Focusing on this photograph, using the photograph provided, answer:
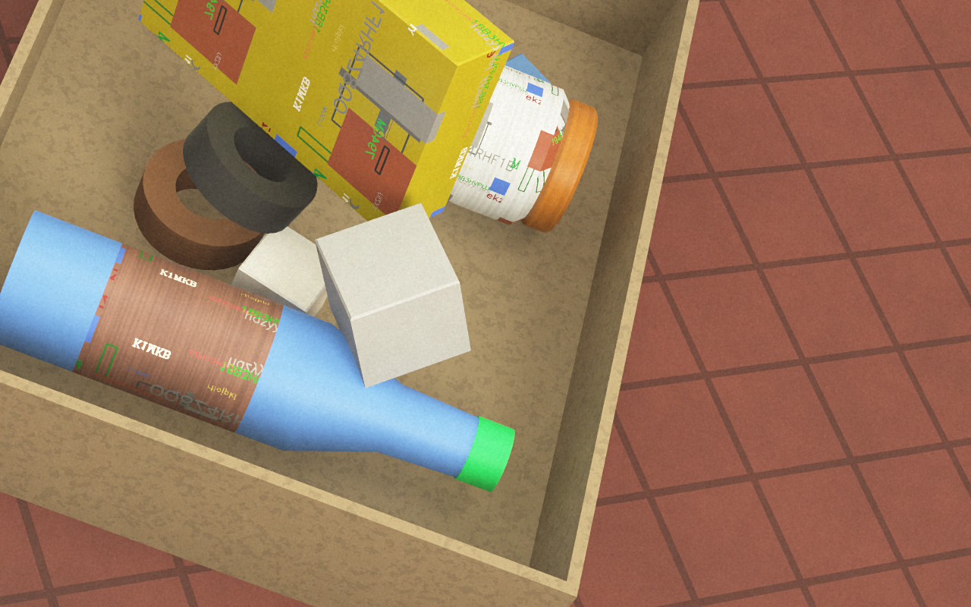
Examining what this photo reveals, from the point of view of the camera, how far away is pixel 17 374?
1135 millimetres

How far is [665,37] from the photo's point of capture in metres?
1.34

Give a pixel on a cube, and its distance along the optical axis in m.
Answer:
(394, 294), 1.098 m

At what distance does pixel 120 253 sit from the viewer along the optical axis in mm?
1118

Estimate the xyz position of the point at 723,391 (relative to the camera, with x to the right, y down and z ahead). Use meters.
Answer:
(0.116, 0.043, 1.272)

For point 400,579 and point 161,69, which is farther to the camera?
point 161,69

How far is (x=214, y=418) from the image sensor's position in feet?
3.70

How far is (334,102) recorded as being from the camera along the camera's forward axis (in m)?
1.14

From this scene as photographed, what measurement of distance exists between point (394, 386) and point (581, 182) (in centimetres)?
22.0

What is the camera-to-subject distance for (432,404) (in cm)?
114.6

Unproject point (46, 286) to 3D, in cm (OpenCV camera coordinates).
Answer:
(-18.6, -0.7, 110.0)

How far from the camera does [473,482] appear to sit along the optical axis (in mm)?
1151

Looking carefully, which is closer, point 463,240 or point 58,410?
point 58,410

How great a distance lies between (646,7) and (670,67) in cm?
7.8

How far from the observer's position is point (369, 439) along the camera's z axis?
1.14 m

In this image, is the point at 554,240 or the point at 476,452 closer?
the point at 476,452

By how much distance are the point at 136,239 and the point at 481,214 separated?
0.17 m

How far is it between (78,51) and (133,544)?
27.1 cm
